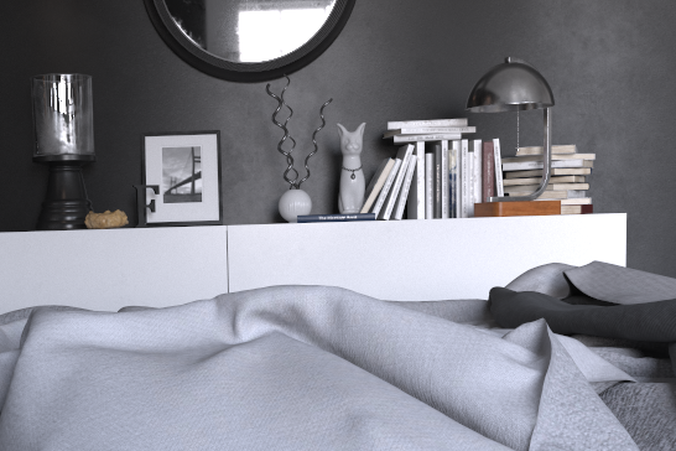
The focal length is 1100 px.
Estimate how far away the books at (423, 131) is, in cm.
442.9
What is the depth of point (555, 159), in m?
4.434
